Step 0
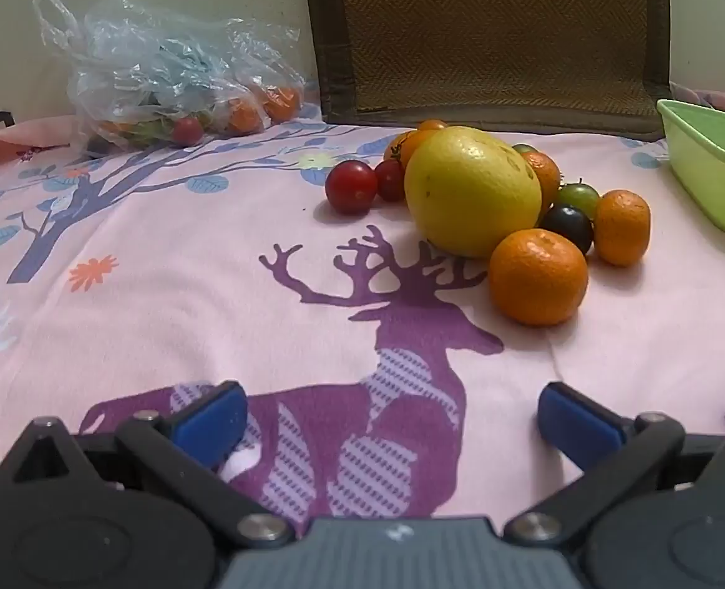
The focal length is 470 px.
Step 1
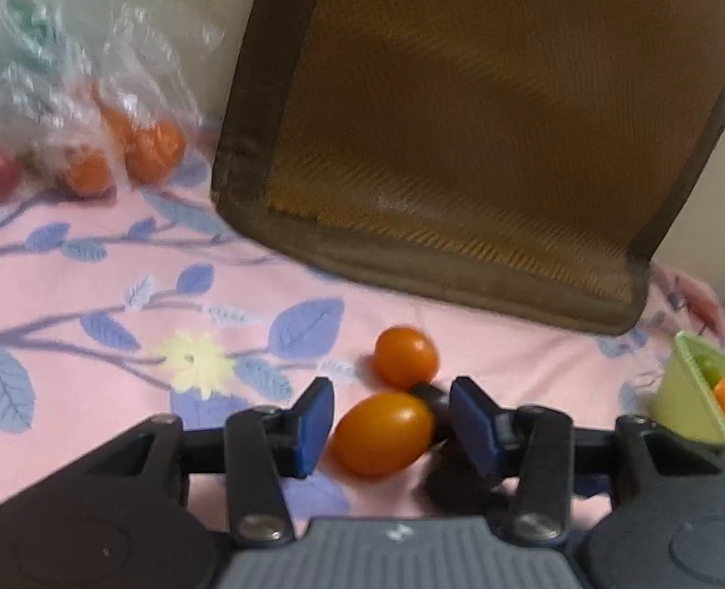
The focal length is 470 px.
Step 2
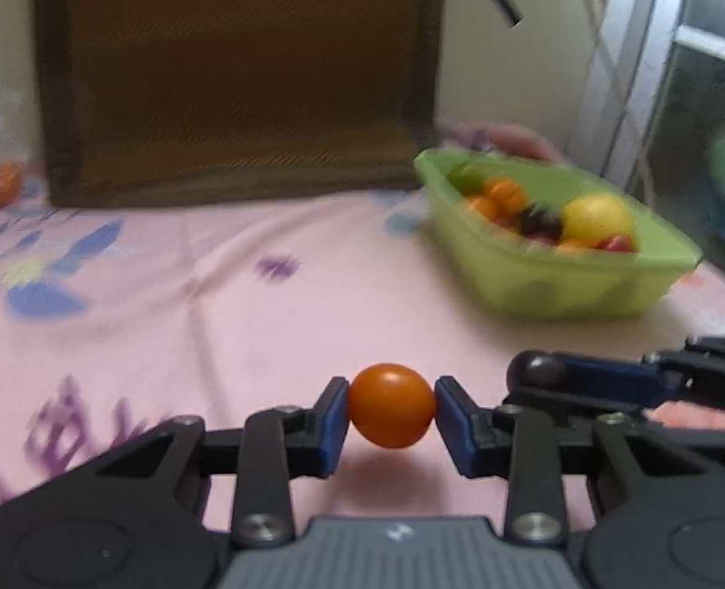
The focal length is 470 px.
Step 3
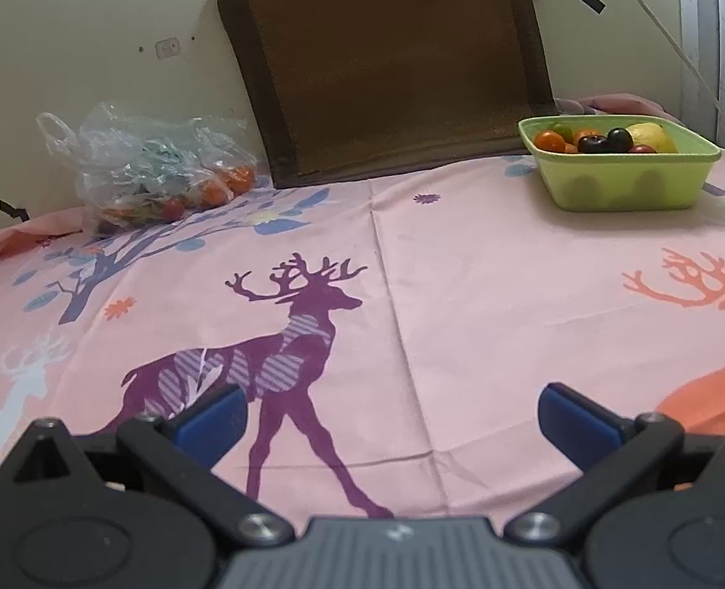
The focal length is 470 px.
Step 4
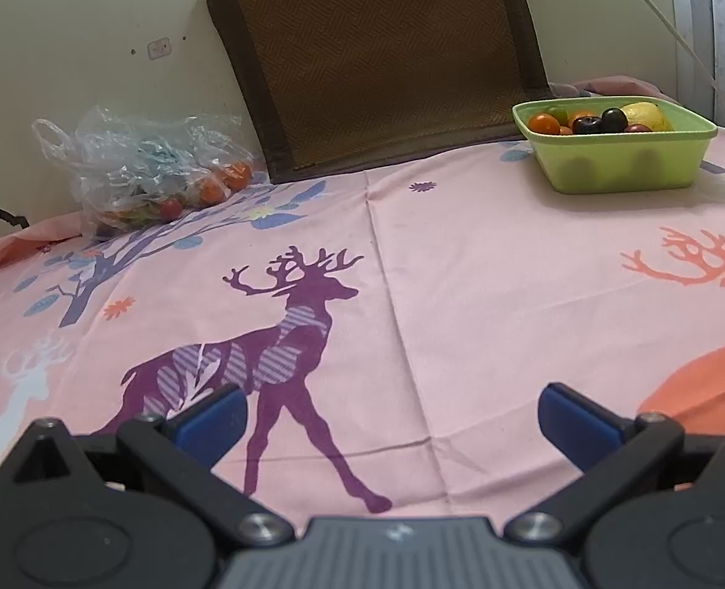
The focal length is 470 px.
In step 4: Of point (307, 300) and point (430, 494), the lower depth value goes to point (430, 494).
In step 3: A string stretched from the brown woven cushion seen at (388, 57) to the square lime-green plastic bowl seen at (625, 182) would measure 34.5 centimeters.
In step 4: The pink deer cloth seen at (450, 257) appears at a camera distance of 30.6 centimeters.
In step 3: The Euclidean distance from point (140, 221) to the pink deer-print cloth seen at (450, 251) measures 40.1 centimeters.
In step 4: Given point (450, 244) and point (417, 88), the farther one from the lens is point (417, 88).
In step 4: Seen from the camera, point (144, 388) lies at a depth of 25.9 centimeters.
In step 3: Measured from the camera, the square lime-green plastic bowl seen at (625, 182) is 31.7 centimeters away.
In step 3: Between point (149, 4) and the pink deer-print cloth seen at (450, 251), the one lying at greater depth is point (149, 4).
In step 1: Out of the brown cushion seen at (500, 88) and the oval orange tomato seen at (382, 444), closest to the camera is the oval orange tomato.
